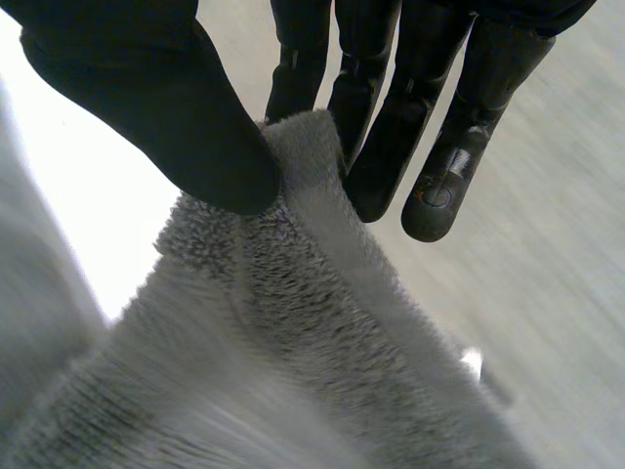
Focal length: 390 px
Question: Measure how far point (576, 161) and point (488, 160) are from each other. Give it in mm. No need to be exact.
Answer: 108 mm

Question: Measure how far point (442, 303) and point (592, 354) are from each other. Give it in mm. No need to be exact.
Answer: 193 mm

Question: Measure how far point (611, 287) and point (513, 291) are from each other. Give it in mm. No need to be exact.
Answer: 113 mm

